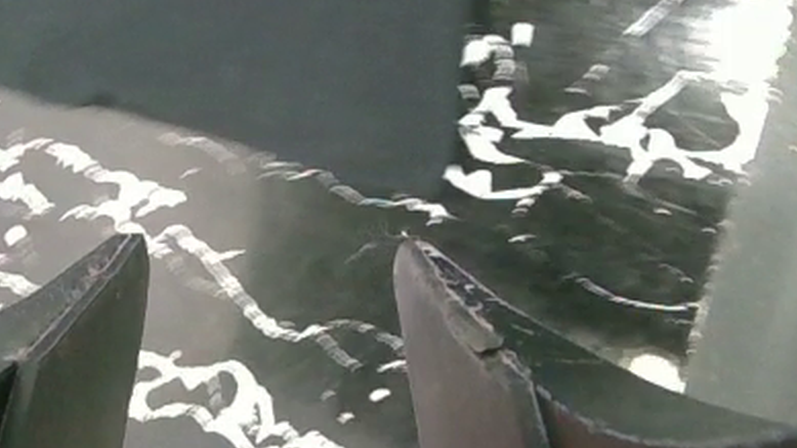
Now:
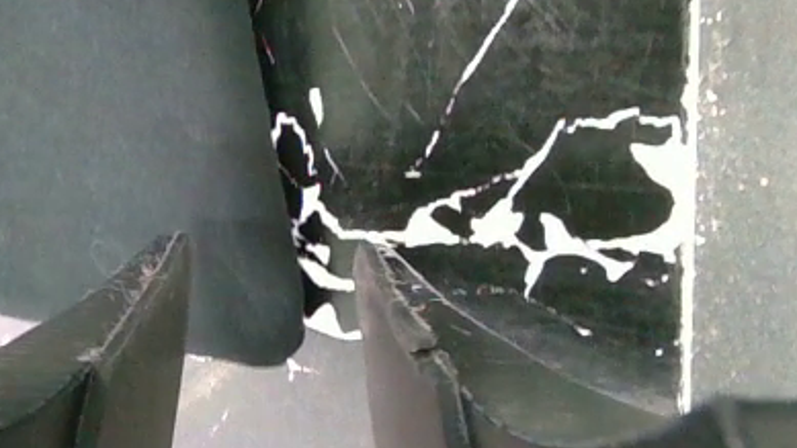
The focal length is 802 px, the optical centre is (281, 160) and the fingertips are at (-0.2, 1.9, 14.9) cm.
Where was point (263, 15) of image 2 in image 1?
out of view
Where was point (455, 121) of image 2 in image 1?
[612, 59]
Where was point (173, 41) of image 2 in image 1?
out of view
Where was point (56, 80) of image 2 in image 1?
out of view
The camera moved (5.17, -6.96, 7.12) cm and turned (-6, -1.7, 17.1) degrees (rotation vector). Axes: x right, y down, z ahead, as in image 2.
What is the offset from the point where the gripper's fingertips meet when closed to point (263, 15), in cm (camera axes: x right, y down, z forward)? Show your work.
Same point in image 1: out of view, so can't triangulate
Depth by eye ≈ 15.4 cm
Right of the camera = (x - centre x) * depth / focal length = (263 - 281) * 15.4 / 802 = -0.3 cm
Down from the camera = (y - centre y) * depth / focal length = (15 - 160) * 15.4 / 802 = -2.8 cm
From the fingertips = (right, down, depth) - fingertips = (-0.3, -2.8, 15.4) - (-0.2, 1.9, 14.9) = (-0.1, -4.7, 0.5) cm
Between the fingers? no
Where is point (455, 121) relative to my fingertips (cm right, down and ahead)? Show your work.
Same point in image 1: (612, 59)
Lens distortion: small
Corrected for the turn = (612, 59) rotated by (6, 1.7, -17.1) degrees = (590, -129)
Parallax in y = -129 - 121 = -250 px
Pixels from centre = -129 - 160 = -289 px
Depth = (focal length * move down - pixels from centre * move ahead) / parallax = (802 * (-6.96) - (-289) * 7.12) / (-250) = (-5581.92 - (-2057.68)) / (-250) = -3524.24 / (-250) = 14.1 cm
Right of the camera = (x - centre x) * depth / focal length = (455 - 281) * 14.1 / 802 = 3.1 cm
Down from the camera = (y - centre y) * depth / focal length = (121 - 160) * 14.1 / 802 = -0.7 cm
From the fingertips = (right, down, depth) - fingertips = (3.1, -0.7, 14.1) - (-0.2, 1.9, 14.9) = (3.3, -2.6, -0.8) cm
Between the fingers? no
